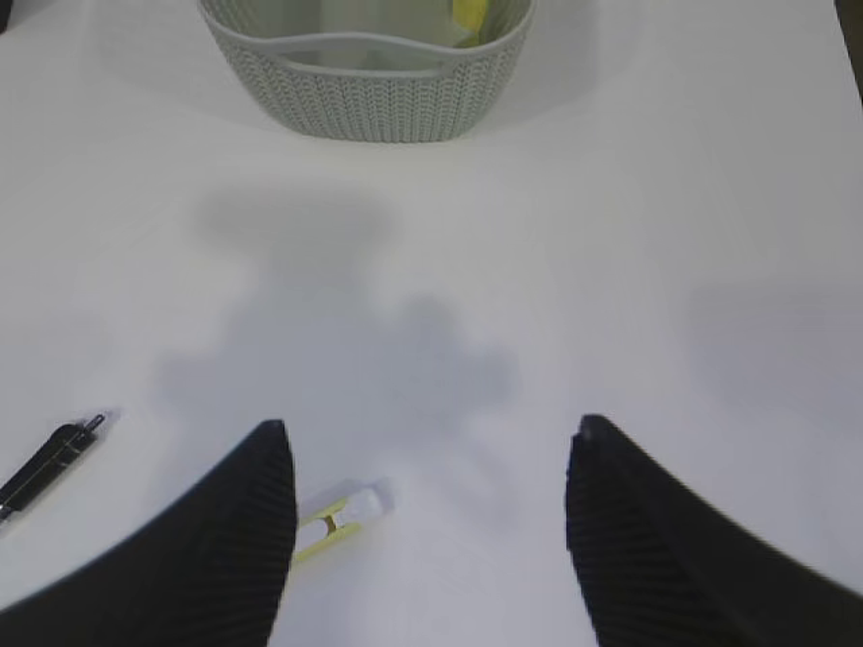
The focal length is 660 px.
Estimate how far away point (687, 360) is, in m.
0.32
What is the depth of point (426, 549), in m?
0.29
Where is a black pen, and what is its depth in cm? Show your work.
Pixel: (73, 438)
Endpoints: (35, 453), (59, 477)
Span in pixels = sqrt((59 - 35)^2 + (477 - 453)^2) = 34 px
Real span ≈ 1.5 cm
Depth = focal length * real span / span in pixels = 660 * 1.5 / 34 = 29.1 cm
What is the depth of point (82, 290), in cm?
33.1
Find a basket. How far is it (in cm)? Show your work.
Pixel: (436, 90)
Endpoints: (235, 71), (511, 71)
Span in pixels = 511 - 235 = 276 px
Real span ≈ 12.8 cm
Depth = focal length * real span / span in pixels = 660 * 12.8 / 276 = 30.6 cm
